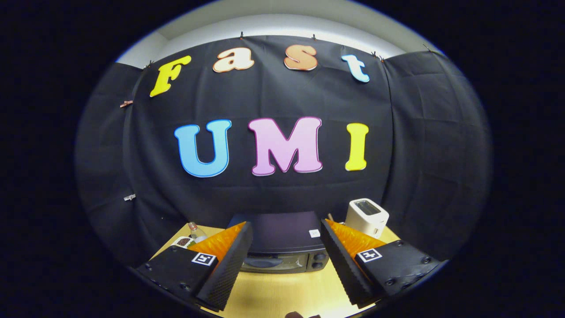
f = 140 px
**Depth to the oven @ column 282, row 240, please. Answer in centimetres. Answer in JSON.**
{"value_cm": 35.0}

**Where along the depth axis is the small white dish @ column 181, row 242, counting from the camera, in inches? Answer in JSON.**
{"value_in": 17.7}

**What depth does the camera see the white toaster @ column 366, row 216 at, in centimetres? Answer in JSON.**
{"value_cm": 47.9}

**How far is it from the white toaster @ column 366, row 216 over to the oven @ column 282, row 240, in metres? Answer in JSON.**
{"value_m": 0.354}

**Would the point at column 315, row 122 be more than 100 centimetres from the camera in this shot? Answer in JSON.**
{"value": false}

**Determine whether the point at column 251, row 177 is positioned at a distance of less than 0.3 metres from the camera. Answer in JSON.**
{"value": false}

